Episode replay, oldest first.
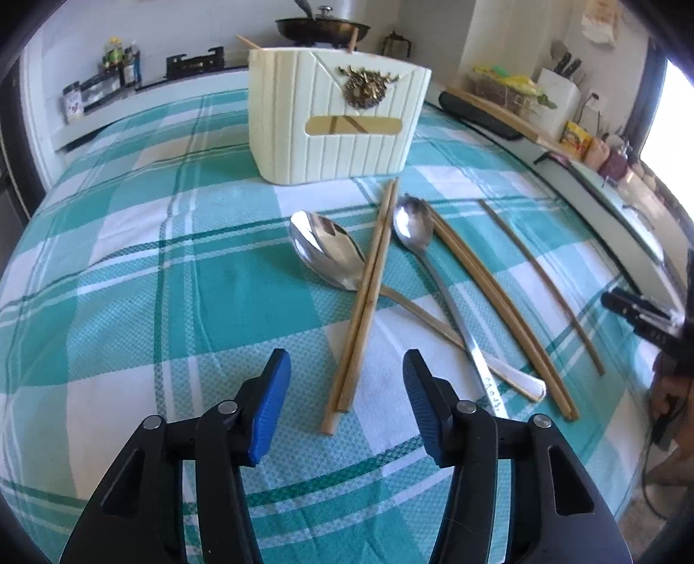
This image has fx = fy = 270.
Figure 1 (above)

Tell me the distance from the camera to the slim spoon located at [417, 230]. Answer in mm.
193
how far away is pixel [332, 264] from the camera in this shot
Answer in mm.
160
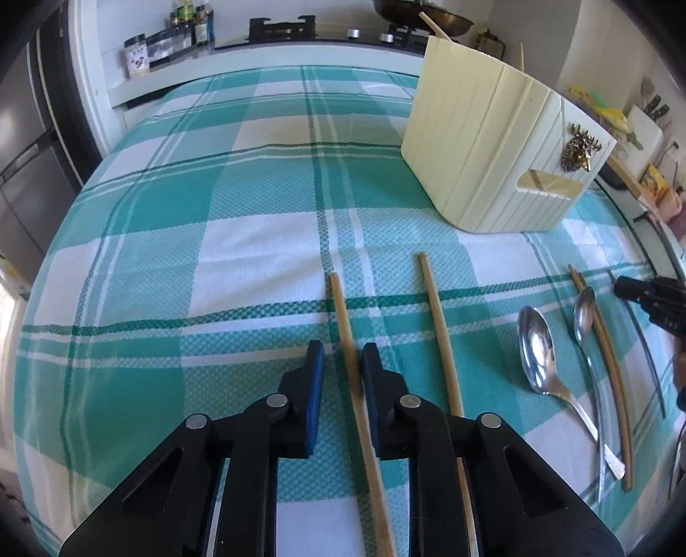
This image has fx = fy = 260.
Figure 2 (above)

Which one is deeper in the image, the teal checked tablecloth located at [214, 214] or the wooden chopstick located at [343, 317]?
teal checked tablecloth
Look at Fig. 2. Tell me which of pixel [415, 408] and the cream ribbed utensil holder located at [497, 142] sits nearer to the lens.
pixel [415, 408]
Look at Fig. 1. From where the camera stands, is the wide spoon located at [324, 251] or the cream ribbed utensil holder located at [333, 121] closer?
wide spoon
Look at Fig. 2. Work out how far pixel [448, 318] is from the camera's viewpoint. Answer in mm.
141
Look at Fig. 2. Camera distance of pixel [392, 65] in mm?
410
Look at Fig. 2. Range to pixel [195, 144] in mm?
220
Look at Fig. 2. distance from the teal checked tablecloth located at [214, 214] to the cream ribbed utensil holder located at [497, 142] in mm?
189
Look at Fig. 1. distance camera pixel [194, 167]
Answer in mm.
236
